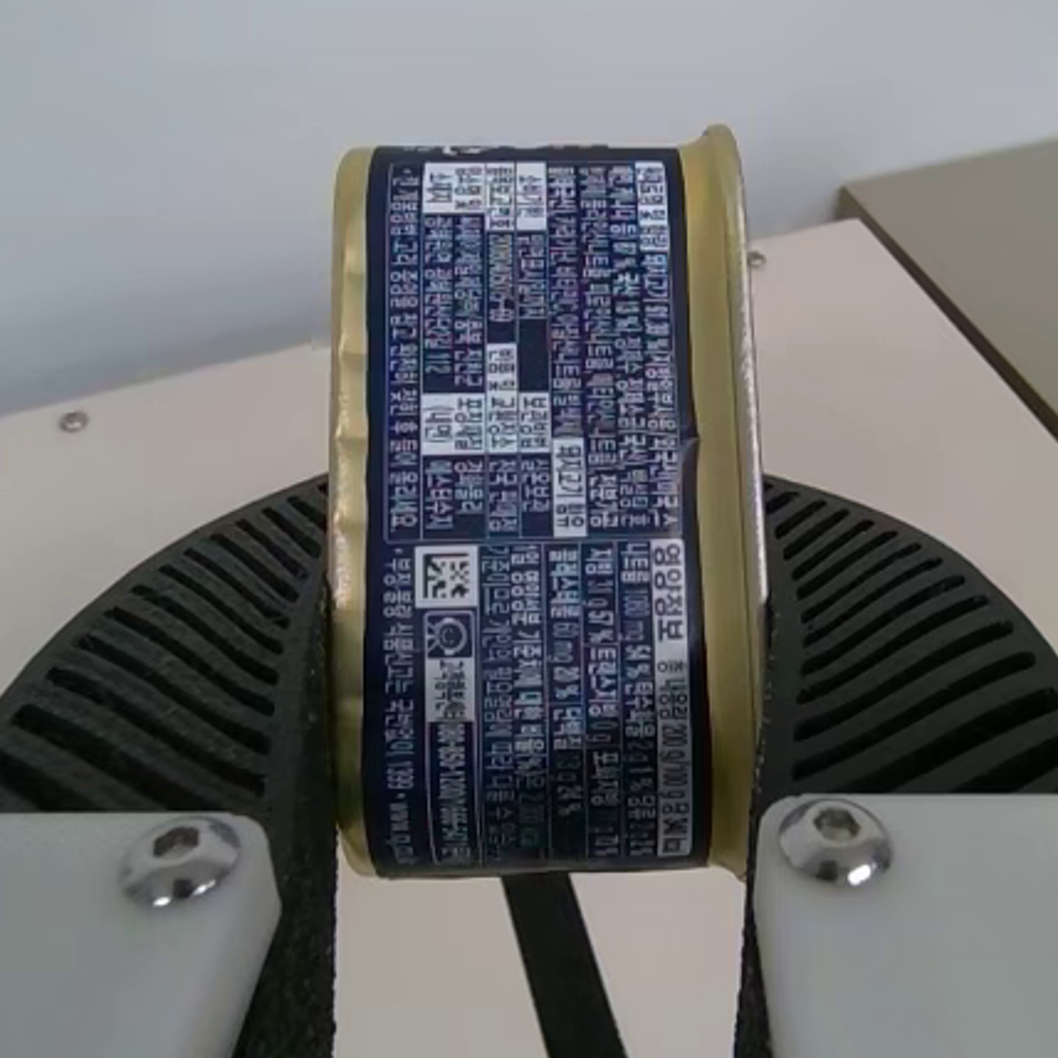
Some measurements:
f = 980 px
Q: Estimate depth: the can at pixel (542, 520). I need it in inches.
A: About 4.0 in.
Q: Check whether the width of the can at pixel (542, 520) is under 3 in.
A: Yes.
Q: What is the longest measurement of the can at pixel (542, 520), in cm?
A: I'd guess 7.7 cm.
